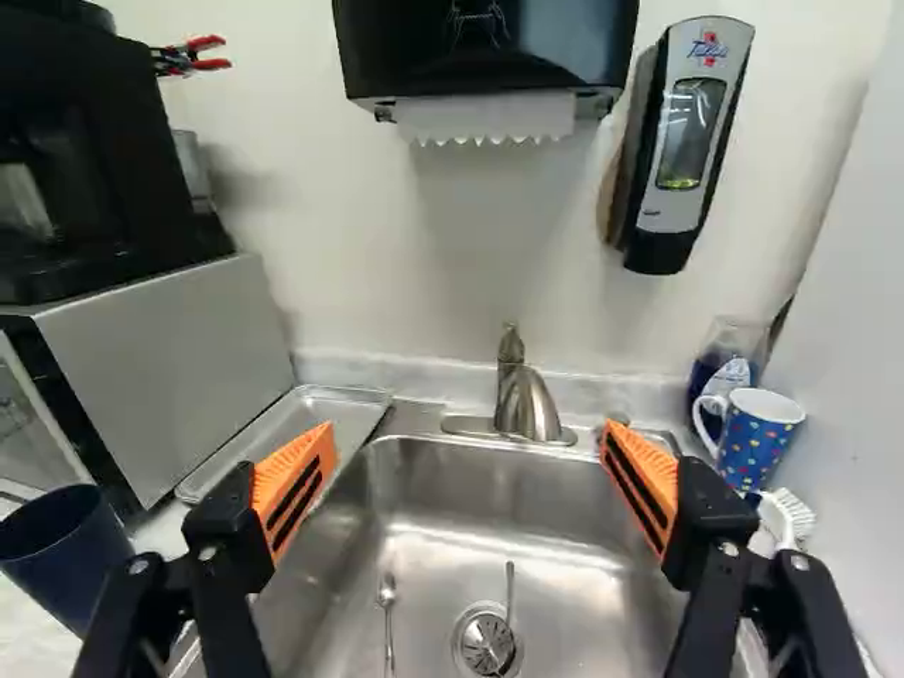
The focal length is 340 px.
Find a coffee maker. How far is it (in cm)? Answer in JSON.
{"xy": [99, 215], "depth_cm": 40.7}
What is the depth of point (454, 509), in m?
0.674
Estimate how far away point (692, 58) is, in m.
0.385
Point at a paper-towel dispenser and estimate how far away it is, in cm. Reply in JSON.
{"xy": [403, 48], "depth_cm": 32.9}
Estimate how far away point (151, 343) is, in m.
0.441
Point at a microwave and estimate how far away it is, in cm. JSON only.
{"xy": [130, 380], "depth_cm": 42.0}
